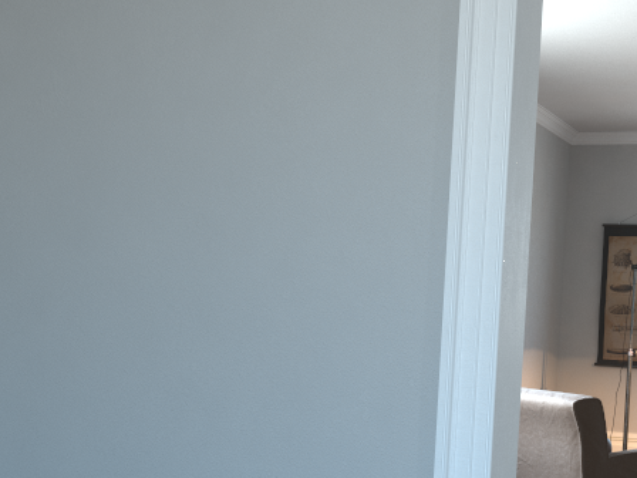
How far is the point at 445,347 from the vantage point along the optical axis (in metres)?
3.01

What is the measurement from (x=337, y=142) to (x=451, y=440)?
0.80 meters

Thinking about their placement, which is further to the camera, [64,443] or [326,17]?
[64,443]

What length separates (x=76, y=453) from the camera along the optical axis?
137 inches

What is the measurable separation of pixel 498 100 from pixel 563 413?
3389 mm

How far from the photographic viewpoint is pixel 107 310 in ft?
11.4

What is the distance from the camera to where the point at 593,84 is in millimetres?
8336

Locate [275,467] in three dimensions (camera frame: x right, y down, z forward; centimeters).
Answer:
(-11, 59, 322)

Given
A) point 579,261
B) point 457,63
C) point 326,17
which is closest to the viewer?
point 457,63

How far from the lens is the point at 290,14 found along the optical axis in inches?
130

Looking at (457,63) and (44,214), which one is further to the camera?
(44,214)

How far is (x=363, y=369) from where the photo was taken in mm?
3139

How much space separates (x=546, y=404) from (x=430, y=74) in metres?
3.45

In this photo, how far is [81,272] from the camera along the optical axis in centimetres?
352

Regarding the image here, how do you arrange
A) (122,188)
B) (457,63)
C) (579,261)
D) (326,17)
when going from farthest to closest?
(579,261) > (122,188) > (326,17) > (457,63)

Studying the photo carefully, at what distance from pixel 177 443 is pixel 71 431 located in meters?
0.34

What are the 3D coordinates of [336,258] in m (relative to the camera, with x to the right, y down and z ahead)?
(0.04, 0.05, 3.20)

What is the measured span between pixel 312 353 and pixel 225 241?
0.39 meters

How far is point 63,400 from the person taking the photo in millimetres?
3512

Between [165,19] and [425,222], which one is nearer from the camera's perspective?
[425,222]

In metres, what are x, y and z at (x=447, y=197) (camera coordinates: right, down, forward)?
(0.31, -0.10, 3.09)

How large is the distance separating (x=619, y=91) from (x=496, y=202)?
5793mm

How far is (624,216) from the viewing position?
10.1 m
